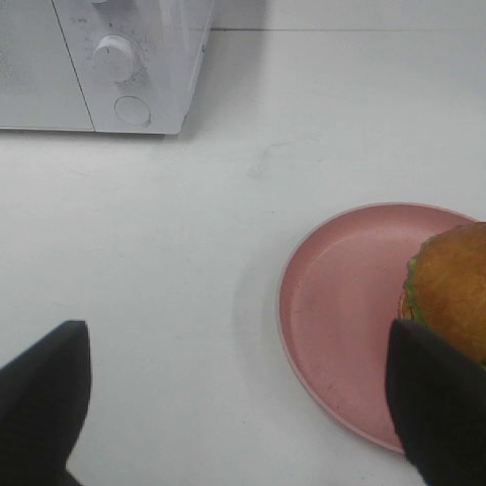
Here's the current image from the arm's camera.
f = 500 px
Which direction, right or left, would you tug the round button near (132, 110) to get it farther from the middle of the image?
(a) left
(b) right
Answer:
(a)
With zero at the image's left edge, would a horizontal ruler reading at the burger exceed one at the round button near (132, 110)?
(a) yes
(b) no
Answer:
(a)
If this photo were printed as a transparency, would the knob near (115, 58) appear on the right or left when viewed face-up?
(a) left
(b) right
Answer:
(a)
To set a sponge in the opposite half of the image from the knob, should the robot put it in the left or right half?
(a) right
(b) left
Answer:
(a)
